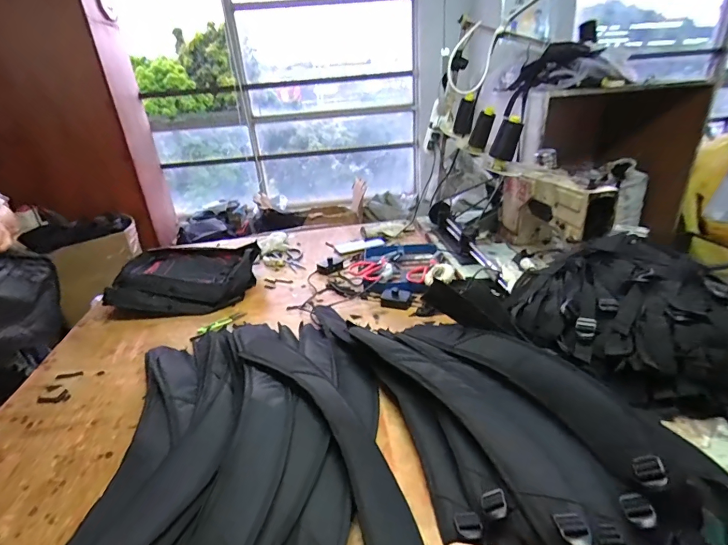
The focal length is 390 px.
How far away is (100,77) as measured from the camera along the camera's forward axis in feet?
7.386

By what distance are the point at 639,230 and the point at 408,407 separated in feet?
2.883

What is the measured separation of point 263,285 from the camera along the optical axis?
3.735ft

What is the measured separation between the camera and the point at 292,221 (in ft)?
7.579

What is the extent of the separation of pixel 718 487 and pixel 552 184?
0.742 meters

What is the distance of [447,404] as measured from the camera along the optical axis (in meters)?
0.604

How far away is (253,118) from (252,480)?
2459 mm

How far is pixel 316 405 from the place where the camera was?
22.72 inches

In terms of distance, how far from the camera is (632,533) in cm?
44.9

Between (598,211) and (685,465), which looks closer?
(685,465)

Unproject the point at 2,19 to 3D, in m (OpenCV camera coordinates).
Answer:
(-1.764, -1.237, 1.908)

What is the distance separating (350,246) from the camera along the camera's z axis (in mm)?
1354

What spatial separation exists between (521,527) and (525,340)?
0.964 feet

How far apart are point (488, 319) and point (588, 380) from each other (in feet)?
0.622

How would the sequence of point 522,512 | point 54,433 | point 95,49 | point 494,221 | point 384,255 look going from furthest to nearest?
point 95,49
point 494,221
point 384,255
point 54,433
point 522,512

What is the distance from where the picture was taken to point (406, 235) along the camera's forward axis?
4.588 feet

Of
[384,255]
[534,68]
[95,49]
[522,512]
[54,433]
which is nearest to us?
[522,512]

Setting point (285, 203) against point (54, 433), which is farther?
point (285, 203)

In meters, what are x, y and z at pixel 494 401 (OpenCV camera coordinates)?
(0.203, 0.202, 0.610)

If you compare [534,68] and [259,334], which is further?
[534,68]

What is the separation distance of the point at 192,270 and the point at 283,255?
0.967ft

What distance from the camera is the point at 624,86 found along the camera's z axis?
5.672ft

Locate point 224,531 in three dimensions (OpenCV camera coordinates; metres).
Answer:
(-0.155, 0.288, 0.436)
